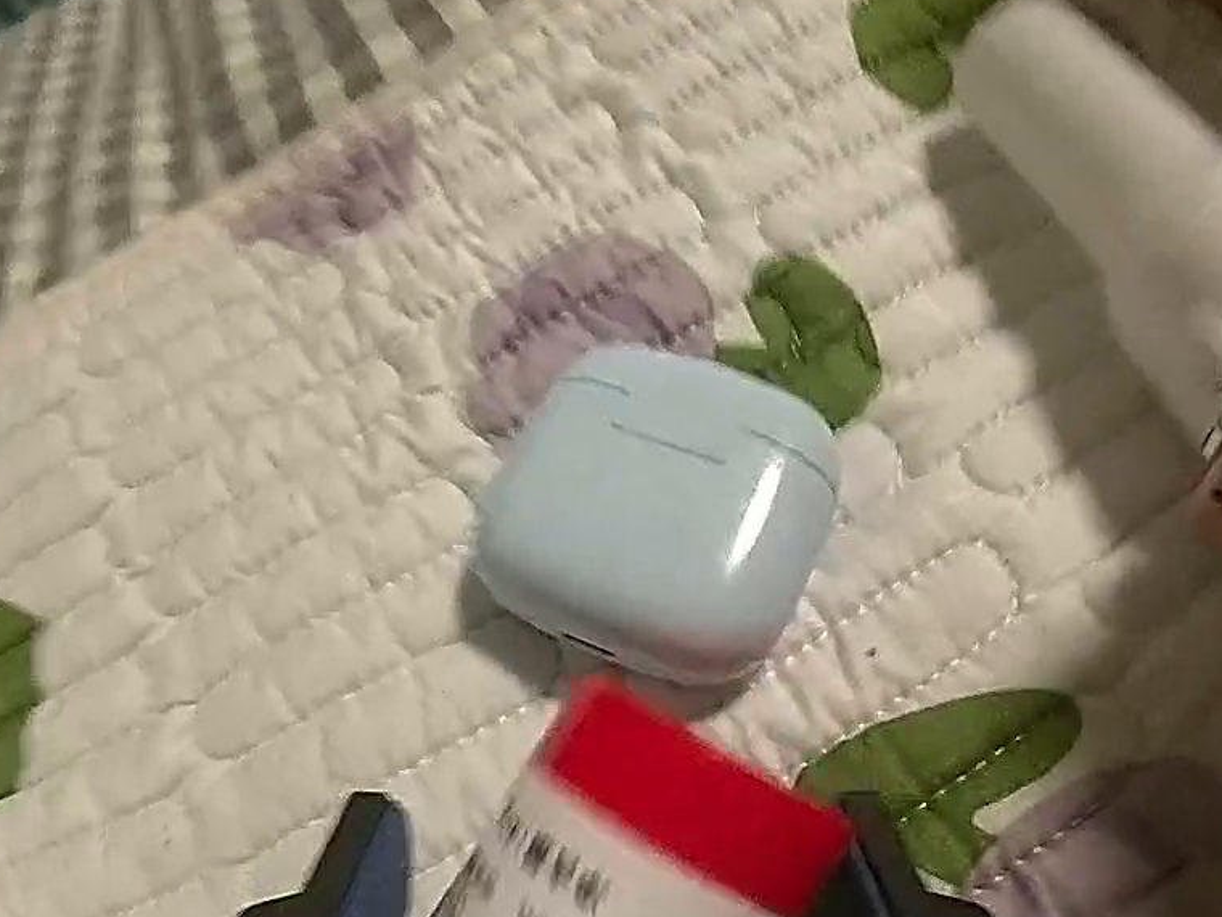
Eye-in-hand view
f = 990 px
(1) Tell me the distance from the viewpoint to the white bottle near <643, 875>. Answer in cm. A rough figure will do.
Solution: Roughly 10 centimetres.
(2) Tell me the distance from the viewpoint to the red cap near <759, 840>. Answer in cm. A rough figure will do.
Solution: Roughly 10 centimetres.
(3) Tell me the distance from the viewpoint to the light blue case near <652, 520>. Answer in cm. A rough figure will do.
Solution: Roughly 13 centimetres.
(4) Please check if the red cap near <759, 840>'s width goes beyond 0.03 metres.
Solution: no
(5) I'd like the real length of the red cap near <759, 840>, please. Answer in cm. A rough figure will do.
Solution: It's 3 centimetres long.
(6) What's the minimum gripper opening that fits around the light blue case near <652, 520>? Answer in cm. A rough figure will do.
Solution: 5 centimetres
